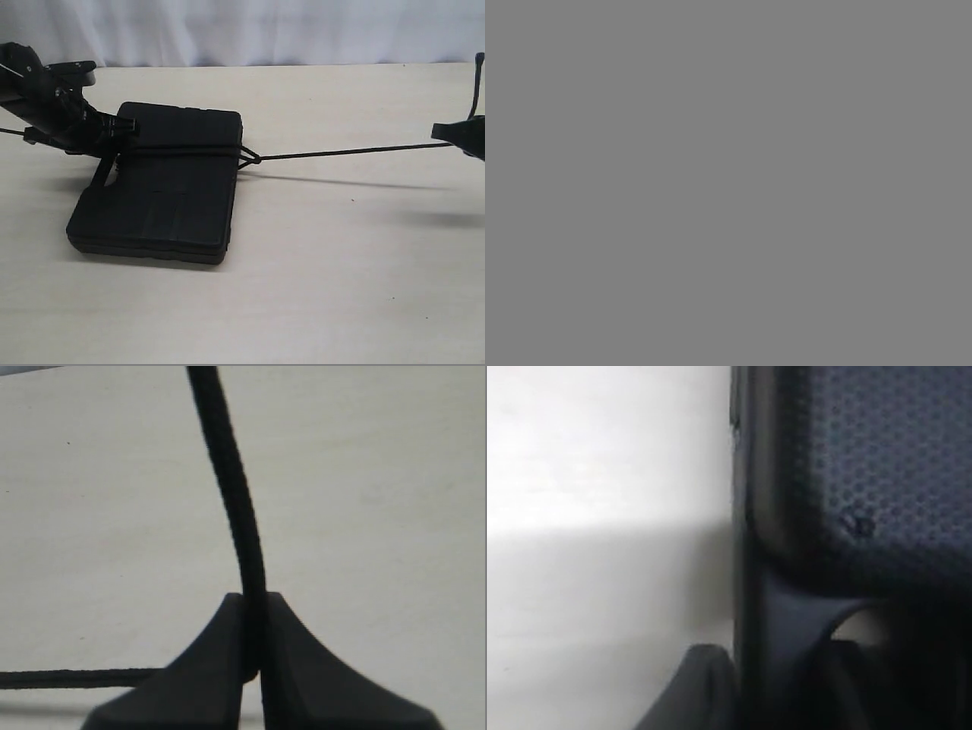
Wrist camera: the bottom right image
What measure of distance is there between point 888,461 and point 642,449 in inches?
3.01

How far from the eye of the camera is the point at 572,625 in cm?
15.7

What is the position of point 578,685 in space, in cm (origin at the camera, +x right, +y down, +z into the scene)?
(-3.2, 2.9, 15.6)

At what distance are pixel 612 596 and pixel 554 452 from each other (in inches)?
1.32

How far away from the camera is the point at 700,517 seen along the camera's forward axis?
0.161 metres

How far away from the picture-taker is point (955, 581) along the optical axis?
0.100 metres

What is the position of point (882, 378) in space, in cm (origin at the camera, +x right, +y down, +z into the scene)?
(2.1, -2.3, 9.7)

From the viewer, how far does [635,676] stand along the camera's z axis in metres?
0.158

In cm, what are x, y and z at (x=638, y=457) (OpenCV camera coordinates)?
(-2.0, -2.0, 16.1)

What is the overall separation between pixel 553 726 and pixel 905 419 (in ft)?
0.330

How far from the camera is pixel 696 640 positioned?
15.9cm

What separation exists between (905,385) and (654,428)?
76 mm

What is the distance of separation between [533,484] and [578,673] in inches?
1.64

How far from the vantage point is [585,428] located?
16.0cm

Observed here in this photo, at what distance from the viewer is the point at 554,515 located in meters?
0.158

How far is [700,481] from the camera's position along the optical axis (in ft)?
0.530

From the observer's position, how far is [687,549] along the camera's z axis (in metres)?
0.160

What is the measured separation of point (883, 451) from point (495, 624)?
9.6 cm
